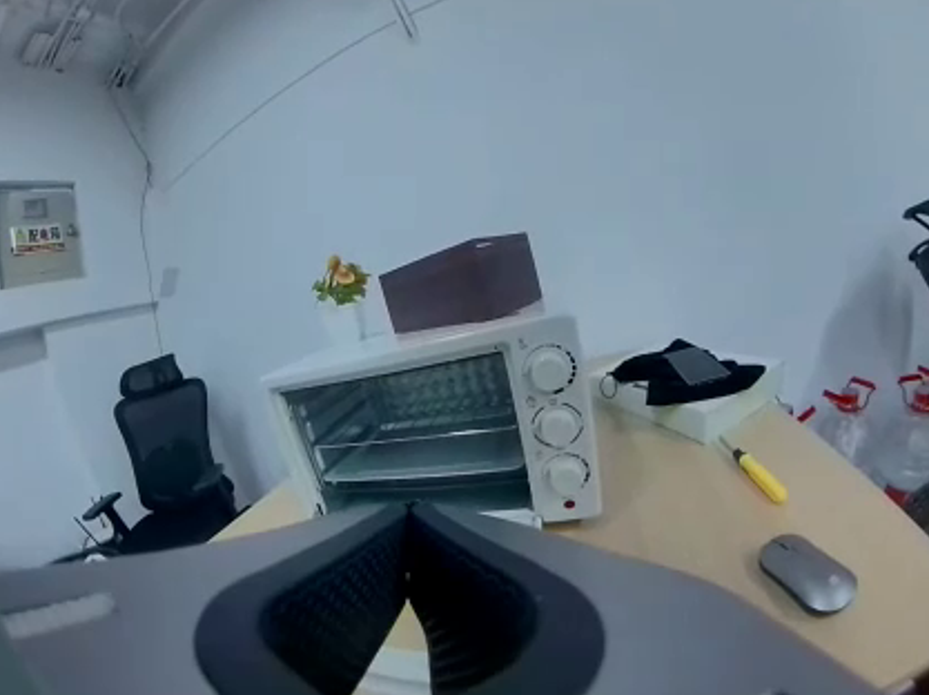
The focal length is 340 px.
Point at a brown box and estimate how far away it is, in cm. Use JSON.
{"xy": [482, 281], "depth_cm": 38.3}
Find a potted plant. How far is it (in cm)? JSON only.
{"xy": [341, 284], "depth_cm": 56.3}
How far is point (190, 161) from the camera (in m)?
1.467
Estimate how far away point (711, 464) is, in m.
0.374
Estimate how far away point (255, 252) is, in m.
1.428
